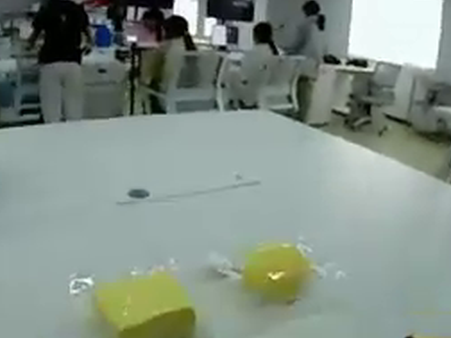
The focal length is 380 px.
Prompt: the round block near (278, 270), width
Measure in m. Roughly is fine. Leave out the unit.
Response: 0.08

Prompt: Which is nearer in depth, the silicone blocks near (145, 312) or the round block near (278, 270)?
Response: silicone blocks

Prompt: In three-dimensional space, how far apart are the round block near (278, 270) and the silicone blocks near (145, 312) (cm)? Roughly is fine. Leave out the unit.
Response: 17

